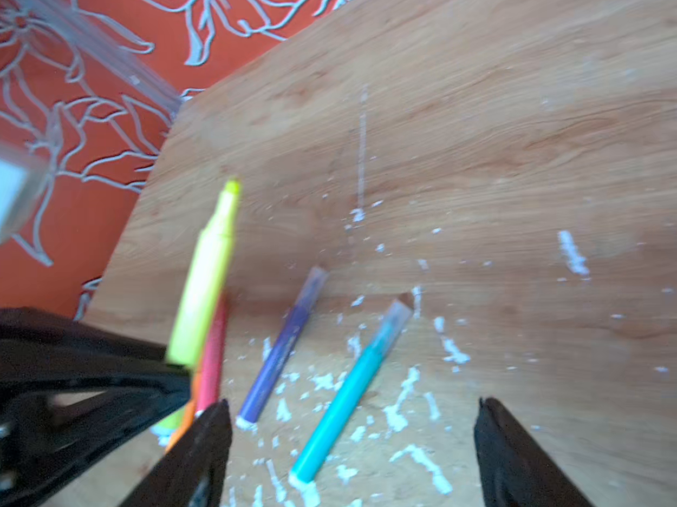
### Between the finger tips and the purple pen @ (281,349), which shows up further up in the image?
The purple pen @ (281,349)

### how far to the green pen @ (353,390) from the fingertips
0.167 metres

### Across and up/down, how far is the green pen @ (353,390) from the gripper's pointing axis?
Right by 0.002 metres and down by 0.127 metres

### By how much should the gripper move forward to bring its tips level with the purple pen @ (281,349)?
0.163 metres

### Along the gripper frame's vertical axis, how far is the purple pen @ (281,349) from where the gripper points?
Down by 0.148 metres

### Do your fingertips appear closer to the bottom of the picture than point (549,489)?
No

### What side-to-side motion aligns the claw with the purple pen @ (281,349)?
Left by 0.058 metres

